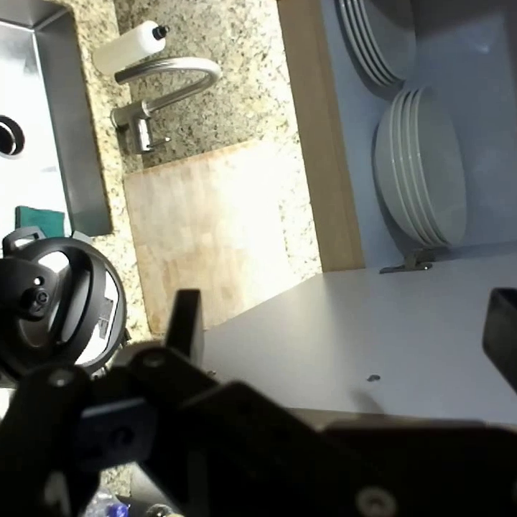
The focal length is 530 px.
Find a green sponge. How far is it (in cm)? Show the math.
Location: (53, 217)
Edge pixels: (16, 218), (63, 225)
Span in pixels = sqrt((63 - 16)^2 + (225 - 218)^2) = 48 px
True span: about 10.3 cm
Depth = focal length * true span / span in pixels = 530 * 10.3 / 48 = 113.7 cm
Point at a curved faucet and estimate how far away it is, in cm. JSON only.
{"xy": [129, 115], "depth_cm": 119.3}
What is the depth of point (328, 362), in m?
0.358
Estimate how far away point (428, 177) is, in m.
0.690
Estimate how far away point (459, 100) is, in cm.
84.8
